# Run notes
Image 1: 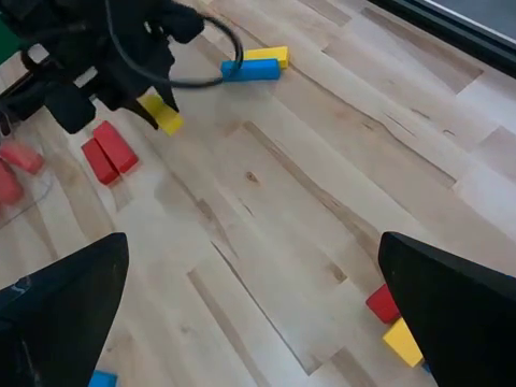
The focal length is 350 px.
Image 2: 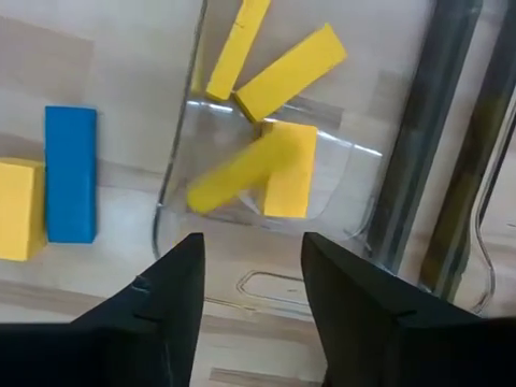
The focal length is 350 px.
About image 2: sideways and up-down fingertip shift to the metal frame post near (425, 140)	right 13.4 centimeters and up 0.1 centimeters
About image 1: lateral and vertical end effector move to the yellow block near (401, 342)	right 12.8 centimeters and down 15.8 centimeters
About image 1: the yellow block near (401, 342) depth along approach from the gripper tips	12.4 centimeters
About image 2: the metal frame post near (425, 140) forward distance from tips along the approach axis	15.8 centimeters
